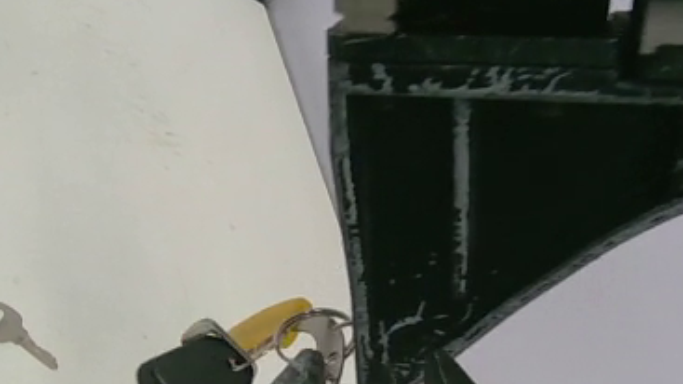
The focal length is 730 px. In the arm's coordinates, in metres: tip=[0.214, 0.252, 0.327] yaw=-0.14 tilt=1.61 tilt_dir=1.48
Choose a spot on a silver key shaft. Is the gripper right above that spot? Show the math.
Silver key shaft: pixel (0, 321)
Where the gripper would land: (375, 364)
Error right in the image ≈ 0.013 m, after correcting for the viewing angle (in raw pixels, the point is left of the landing spot)
Error up in the image ≈ 0.189 m
Image right, in the arm's axes = (cos(yaw), sin(yaw)) = (cos(-0.14), sin(-0.14)) = (0.990, -0.140)
Image up, in the arm's axes = (-sin(yaw), cos(yaw)) = (0.140, 0.990)
Move = error right × image right + error up × image up = 0.013 × (0.990, -0.140) + 0.189 × (0.140, 0.990) = (0.039, 0.185) m
Target = tip + move = (0.214, 0.252) + (0.039, 0.185) = (0.253, 0.437) m
Length of the move = √(0.039² + 0.185²) = 0.189 m
Lined up (within 0.02 m)? 0.189 ≥ 0.02, so no
